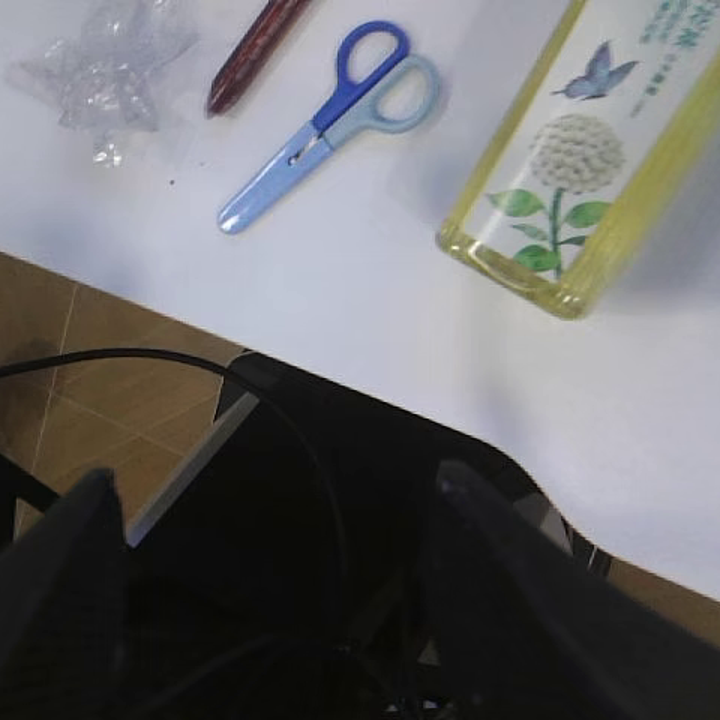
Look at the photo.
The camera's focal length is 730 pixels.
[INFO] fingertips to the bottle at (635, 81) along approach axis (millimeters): 140
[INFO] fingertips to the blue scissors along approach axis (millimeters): 238
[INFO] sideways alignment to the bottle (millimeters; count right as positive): 117
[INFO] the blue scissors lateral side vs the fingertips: right
